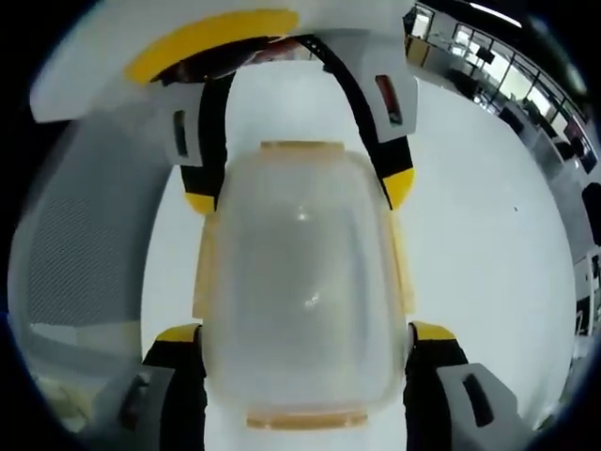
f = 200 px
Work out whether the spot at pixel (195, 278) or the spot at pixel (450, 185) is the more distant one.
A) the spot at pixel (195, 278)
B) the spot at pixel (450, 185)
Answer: B
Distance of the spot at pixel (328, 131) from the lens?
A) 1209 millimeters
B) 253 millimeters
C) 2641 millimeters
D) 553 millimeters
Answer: B
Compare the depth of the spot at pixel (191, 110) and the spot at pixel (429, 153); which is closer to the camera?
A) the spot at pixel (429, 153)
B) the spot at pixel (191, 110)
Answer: B
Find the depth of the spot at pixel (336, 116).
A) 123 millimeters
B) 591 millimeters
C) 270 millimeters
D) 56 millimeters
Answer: C
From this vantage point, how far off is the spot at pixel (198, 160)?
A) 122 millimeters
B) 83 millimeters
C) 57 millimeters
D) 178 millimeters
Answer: B
